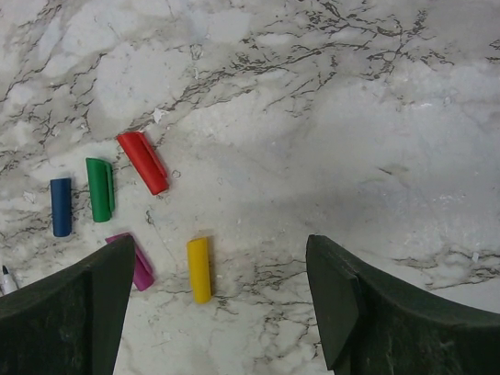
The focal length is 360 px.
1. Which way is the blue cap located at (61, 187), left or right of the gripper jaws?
Easy: left.
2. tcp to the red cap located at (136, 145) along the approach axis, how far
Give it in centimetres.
Still 8.1 cm.
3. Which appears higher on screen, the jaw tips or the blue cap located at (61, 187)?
The blue cap located at (61, 187) is higher in the photo.
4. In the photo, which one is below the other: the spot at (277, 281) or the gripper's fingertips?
The spot at (277, 281) appears below the gripper's fingertips in the photo.
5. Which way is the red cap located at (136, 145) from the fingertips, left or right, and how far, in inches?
Estimate: 2.0 in to the left.
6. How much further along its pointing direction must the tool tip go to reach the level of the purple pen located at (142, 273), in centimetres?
About 3.2 cm, forward only.
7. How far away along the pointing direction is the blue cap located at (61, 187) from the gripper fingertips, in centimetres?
7.9 cm forward.
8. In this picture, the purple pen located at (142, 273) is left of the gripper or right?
Left, no doubt.
